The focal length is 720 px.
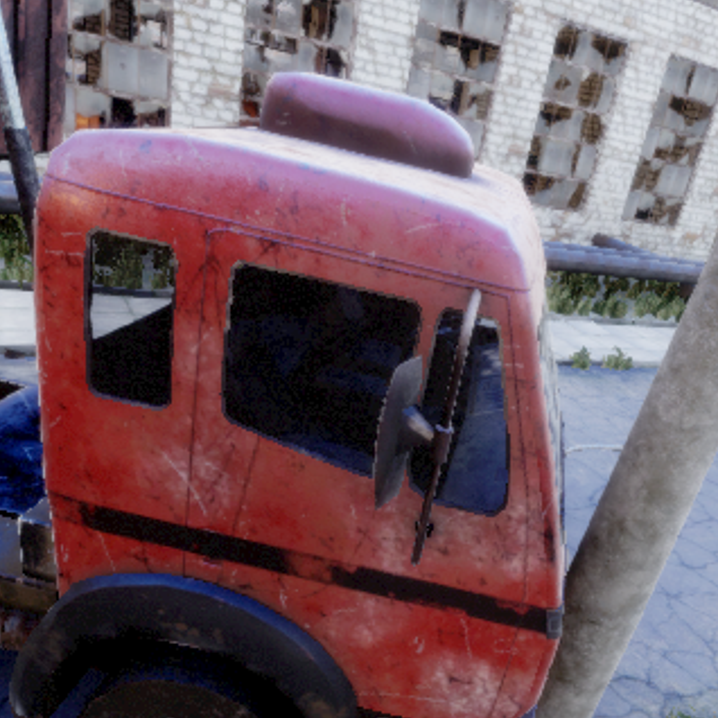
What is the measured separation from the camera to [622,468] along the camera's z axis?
390 centimetres

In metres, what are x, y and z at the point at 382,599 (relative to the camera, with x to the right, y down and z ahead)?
(0.10, 1.04, 3.00)

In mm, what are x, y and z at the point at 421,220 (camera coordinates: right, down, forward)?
(225, -456, 2610)

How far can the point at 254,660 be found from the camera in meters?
3.17

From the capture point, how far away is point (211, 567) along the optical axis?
3132mm

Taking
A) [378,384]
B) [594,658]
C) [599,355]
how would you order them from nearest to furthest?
[594,658] → [378,384] → [599,355]

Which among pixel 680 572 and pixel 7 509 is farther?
pixel 680 572

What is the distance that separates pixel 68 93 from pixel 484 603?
857 inches

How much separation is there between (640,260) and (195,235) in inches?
812

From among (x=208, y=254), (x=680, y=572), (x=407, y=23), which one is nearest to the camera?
(x=208, y=254)

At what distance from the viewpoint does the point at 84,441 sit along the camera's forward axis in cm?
308

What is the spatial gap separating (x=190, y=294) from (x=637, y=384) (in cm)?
1282

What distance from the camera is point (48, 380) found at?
120 inches

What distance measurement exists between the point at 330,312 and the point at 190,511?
2157 mm

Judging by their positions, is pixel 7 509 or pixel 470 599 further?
pixel 7 509

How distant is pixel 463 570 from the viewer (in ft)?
9.43

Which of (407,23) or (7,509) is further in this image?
(407,23)

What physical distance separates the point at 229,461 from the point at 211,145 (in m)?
1.16

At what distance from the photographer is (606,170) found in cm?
2496

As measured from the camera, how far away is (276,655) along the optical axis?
3.13 meters

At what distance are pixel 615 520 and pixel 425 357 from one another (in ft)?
6.38

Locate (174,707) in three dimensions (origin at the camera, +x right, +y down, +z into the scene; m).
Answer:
(-0.94, 1.78, 3.54)

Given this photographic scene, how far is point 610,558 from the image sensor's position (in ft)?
12.8
